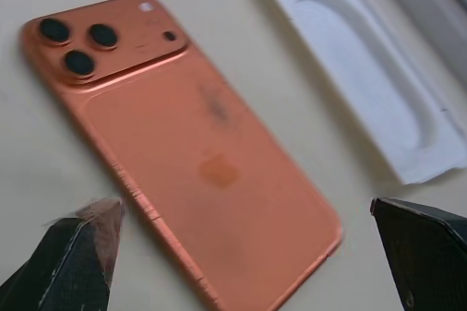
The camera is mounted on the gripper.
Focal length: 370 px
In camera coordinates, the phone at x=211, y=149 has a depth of 173 millimetres.
